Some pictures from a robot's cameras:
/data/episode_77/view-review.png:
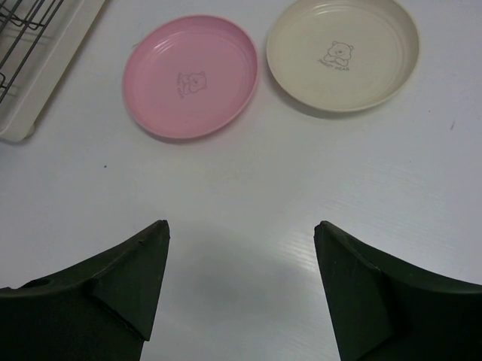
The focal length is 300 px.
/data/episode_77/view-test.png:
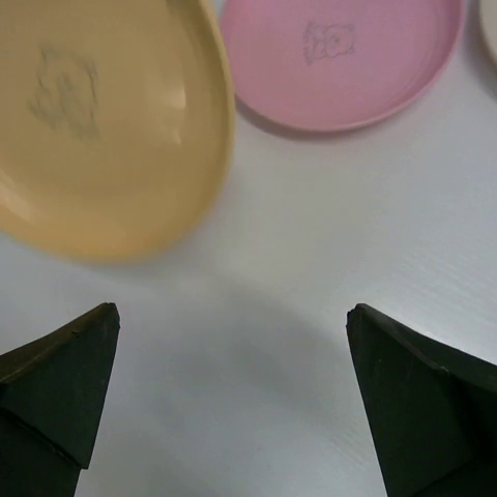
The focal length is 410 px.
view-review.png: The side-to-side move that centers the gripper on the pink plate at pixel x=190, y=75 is 8 cm left.
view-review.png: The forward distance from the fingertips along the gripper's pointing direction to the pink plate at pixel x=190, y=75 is 33 cm.
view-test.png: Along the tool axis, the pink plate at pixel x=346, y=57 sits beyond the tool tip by 27 cm.
